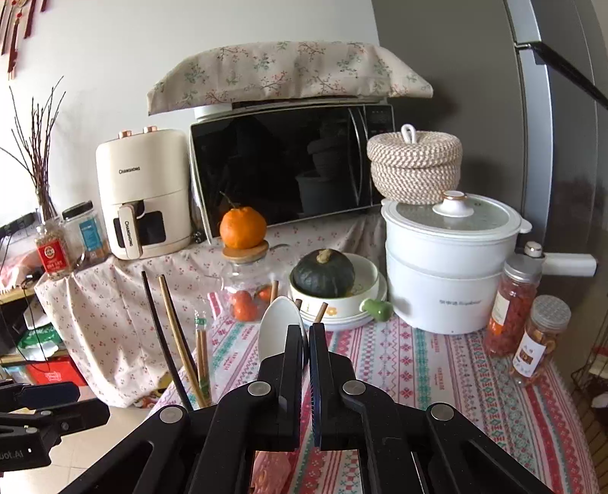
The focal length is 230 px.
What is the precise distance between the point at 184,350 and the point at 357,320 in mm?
286

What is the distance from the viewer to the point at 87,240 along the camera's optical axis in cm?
53.1

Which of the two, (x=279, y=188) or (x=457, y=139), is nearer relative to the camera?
(x=457, y=139)

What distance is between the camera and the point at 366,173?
2.057ft

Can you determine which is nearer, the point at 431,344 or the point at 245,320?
the point at 431,344

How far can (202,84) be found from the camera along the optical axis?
16.24 inches

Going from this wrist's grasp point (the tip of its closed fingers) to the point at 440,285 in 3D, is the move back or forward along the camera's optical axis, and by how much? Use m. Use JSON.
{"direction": "forward", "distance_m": 0.225}

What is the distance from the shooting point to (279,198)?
588mm

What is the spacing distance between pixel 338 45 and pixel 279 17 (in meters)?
0.433

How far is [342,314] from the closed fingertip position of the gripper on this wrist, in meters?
0.298

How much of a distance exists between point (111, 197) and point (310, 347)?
24.88 inches

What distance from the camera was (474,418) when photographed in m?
0.251

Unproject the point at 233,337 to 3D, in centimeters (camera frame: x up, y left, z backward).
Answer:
(-14.3, 12.5, -45.7)

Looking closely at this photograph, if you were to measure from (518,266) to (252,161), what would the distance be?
50.4cm

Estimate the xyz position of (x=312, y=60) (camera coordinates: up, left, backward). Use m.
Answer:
(0.398, -0.014, -0.466)

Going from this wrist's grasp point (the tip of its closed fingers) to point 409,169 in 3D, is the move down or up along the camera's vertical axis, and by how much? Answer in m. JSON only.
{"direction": "up", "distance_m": 0.170}

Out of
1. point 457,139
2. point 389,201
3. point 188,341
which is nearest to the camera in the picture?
point 457,139

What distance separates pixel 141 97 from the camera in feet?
2.105

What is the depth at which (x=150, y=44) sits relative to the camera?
581mm

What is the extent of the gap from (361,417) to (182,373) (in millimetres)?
402

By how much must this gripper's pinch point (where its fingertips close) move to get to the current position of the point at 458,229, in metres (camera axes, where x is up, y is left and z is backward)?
(0.072, -0.209, -0.209)

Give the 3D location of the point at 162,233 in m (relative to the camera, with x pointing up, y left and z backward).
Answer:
(0.050, 0.331, -0.581)

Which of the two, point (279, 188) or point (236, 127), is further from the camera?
point (279, 188)

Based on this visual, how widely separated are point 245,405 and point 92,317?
712mm

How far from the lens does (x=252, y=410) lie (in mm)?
70

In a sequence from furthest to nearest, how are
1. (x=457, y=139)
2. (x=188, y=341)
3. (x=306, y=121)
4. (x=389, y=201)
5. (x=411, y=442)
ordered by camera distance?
(x=188, y=341) > (x=306, y=121) > (x=389, y=201) > (x=457, y=139) > (x=411, y=442)

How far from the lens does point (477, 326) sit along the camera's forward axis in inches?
14.50
